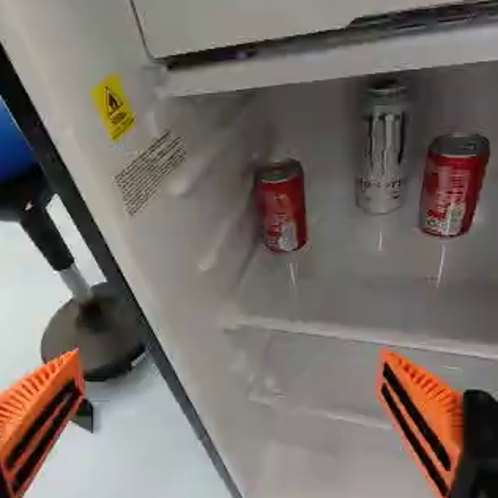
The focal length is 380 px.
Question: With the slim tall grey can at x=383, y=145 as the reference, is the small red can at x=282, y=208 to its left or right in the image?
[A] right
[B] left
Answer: [B] left

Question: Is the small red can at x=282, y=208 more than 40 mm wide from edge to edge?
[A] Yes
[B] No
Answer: [A] Yes

